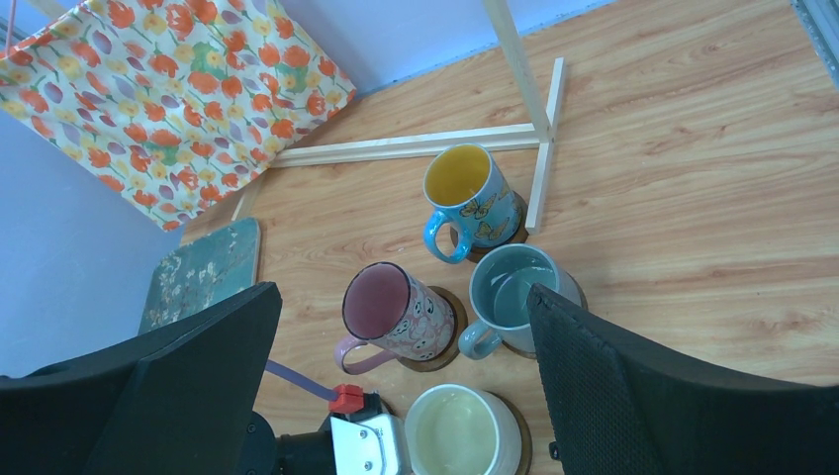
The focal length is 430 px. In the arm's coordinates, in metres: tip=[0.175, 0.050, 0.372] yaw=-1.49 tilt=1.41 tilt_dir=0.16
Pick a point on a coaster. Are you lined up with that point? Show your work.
Coaster: at (435, 363)
Spot straight below the gripper: (581, 414)
Offset right in the picture ≈ -0.157 m
Offset up in the picture ≈ 0.068 m
Picture right, in the arm's axes = (cos(yaw), sin(yaw)) = (cos(-1.49), sin(-1.49)) = (0.081, -0.997)
Picture up, in the arm's axes = (-sin(yaw), cos(yaw)) = (0.997, 0.081)
Move = offset right × picture right + offset up × picture up = -0.157 × (0.081, -0.997) + 0.068 × (0.997, 0.081) = (0.055, 0.162) m
Goal = tip + move = (0.175, 0.050) + (0.055, 0.162) = (0.230, 0.212) m
Length of the move = √(0.055² + 0.162²) = 0.171 m
Lined up (within 0.02 m)? 0.171 ≥ 0.02, so no
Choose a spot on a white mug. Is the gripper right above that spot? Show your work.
White mug: at (461, 426)
Spot straight below the gripper: (581, 414)
Offset right in the picture ≈ -0.109 m
Offset up in the picture ≈ -0.009 m
Picture right, in the arm's axes = (cos(yaw), sin(yaw)) = (cos(-1.49), sin(-1.49)) = (0.081, -0.997)
Picture up, in the arm's axes = (-sin(yaw), cos(yaw)) = (0.997, 0.081)
Move = offset right × picture right + offset up × picture up = -0.109 × (0.081, -0.997) + (-0.009) × (0.997, 0.081) = (-0.018, 0.108) m
Goal = tip + move = (0.175, 0.050) + (-0.018, 0.108) = (0.157, 0.158) m
Length of the move = √((-0.018)² + 0.108²) = 0.109 m
Lined up (within 0.02 m)? 0.109 ≥ 0.02, so no
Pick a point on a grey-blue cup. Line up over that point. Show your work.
Grey-blue cup: at (516, 266)
Spot straight below the gripper: (581, 414)
Offset right in the picture ≈ -0.035 m
Offset up in the picture ≈ 0.154 m
Picture right, in the arm's axes = (cos(yaw), sin(yaw)) = (cos(-1.49), sin(-1.49)) = (0.081, -0.997)
Picture up, in the arm's axes = (-sin(yaw), cos(yaw)) = (0.997, 0.081)
Move = offset right × picture right + offset up × picture up = -0.035 × (0.081, -0.997) + 0.154 × (0.997, 0.081) = (0.151, 0.047) m
Goal = tip + move = (0.175, 0.050) + (0.151, 0.047) = (0.326, 0.097) m
Length of the move = √(0.151² + 0.047²) = 0.158 m
Lined up already (within 0.02 m)? 0.158 ≥ 0.02, so no
